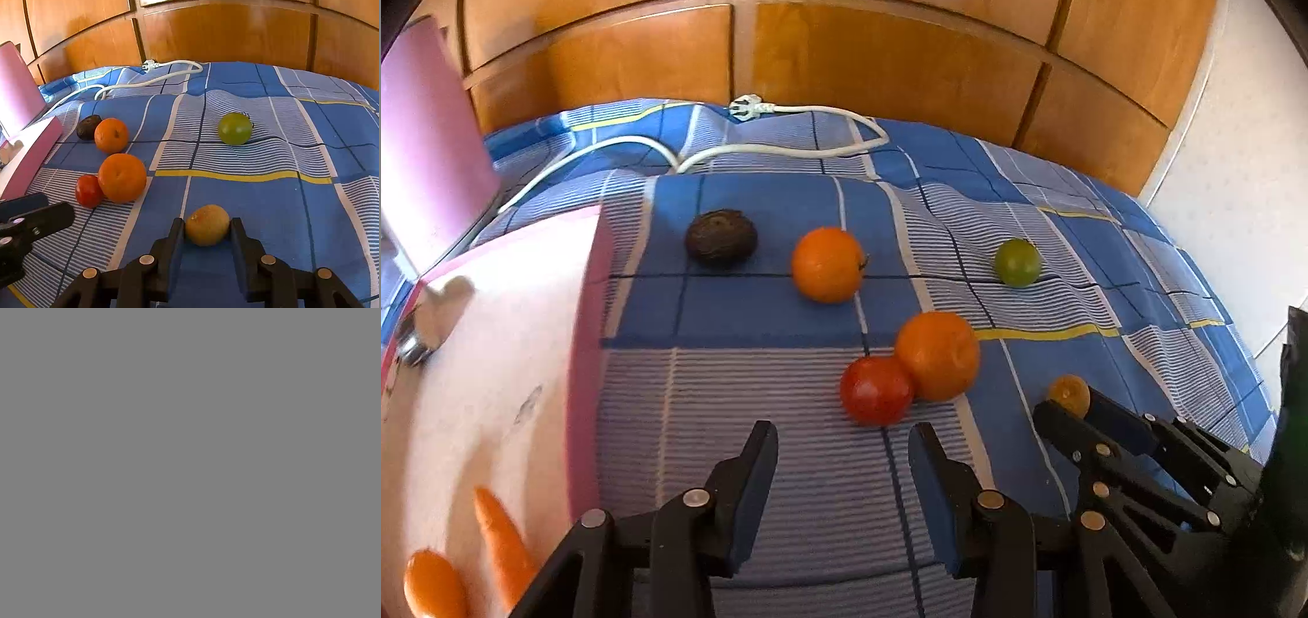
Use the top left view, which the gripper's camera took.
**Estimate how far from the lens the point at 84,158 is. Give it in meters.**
About 0.205 m.

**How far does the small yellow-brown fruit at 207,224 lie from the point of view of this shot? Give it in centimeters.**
About 10.4 cm.

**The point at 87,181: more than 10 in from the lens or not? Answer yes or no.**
No.

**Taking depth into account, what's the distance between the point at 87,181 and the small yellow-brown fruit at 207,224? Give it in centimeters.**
About 10.4 cm.

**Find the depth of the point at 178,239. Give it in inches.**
About 3.7 in.

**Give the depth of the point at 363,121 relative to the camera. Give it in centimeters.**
About 18.5 cm.

